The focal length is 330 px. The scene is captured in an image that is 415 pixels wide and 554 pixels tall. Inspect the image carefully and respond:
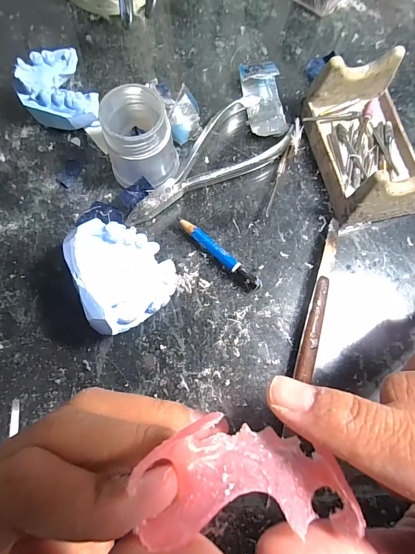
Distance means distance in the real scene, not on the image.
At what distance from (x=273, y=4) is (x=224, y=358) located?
28.3 centimetres

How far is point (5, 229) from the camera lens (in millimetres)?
214

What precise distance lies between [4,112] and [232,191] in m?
0.172

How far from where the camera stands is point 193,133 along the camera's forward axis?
229 mm

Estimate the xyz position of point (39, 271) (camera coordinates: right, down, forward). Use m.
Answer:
(-0.105, -0.003, 0.207)

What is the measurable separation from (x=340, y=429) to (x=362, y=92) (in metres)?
0.235

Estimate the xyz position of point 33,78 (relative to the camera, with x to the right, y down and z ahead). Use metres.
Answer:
(-0.114, -0.130, 0.217)

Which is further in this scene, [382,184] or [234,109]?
[234,109]

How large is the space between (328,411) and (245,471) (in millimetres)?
26

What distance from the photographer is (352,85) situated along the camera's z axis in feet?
0.720

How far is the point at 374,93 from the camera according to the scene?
232 mm

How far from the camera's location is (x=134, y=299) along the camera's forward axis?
17.7 centimetres

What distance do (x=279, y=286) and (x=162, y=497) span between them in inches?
5.88

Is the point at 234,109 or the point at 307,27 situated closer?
the point at 234,109

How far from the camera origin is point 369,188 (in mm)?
188

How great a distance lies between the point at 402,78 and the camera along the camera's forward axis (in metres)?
0.254

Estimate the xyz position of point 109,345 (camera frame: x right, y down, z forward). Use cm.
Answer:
(-5.9, 4.1, 19.9)

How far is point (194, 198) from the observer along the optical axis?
223mm

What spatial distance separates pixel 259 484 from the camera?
0.081 m

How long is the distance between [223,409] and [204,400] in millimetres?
12

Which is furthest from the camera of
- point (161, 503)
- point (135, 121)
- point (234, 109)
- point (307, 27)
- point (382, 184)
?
point (307, 27)

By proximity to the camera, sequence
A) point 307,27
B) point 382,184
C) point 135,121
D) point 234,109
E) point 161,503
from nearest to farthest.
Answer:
1. point 161,503
2. point 382,184
3. point 135,121
4. point 234,109
5. point 307,27

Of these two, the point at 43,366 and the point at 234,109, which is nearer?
the point at 43,366
